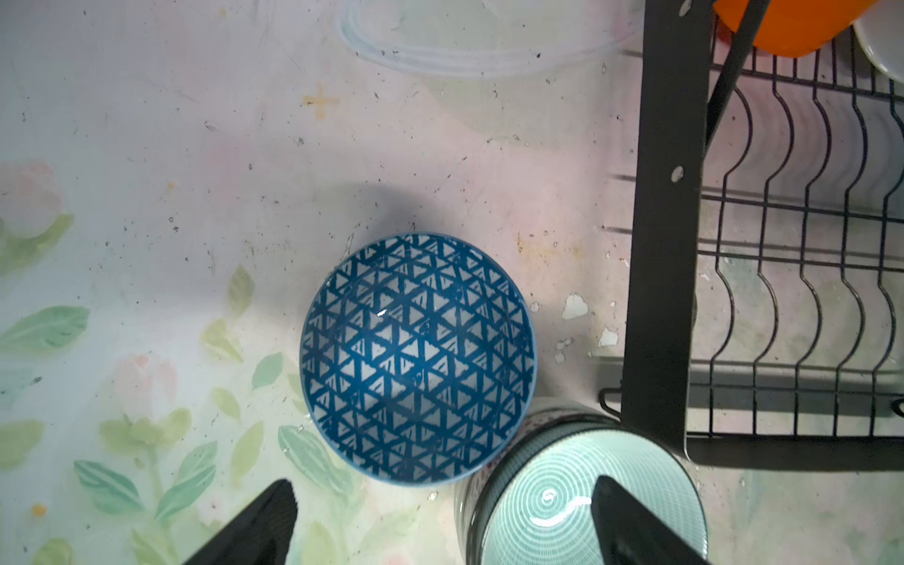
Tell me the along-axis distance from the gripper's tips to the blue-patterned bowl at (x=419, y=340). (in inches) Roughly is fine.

Roughly 4 inches ahead of the tips.

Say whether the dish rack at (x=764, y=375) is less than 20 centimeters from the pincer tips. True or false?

false

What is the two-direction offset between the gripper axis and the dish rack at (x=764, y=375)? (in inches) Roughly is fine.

The sideways and vertical offset from the gripper's axis to the dish rack at (x=764, y=375) is 10 inches right and 3 inches down.

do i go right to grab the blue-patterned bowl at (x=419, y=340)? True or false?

false

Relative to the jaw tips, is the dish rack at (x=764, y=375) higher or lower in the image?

The dish rack at (x=764, y=375) is higher in the image.

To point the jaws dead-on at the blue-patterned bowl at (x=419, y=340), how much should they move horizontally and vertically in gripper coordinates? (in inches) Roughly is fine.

The gripper should go 1 inch left and 1 inch down.

